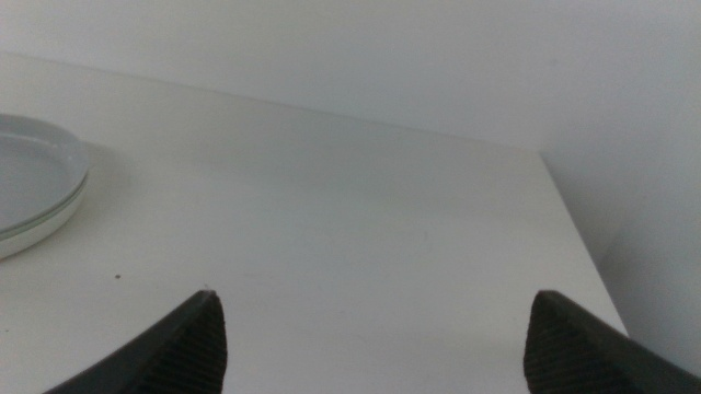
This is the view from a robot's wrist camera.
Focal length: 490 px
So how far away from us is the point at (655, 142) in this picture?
about 61 centimetres
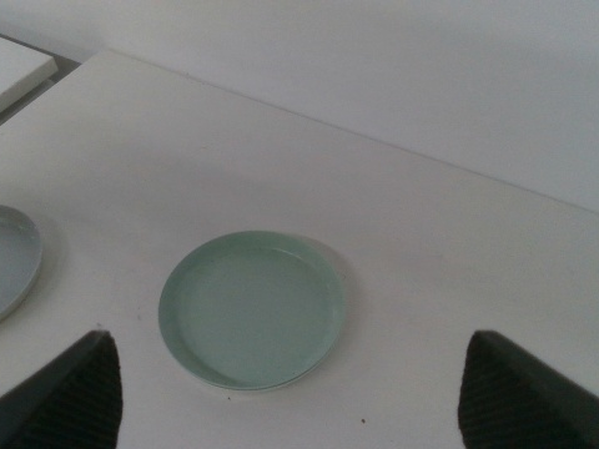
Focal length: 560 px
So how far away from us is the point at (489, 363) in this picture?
about 11 centimetres
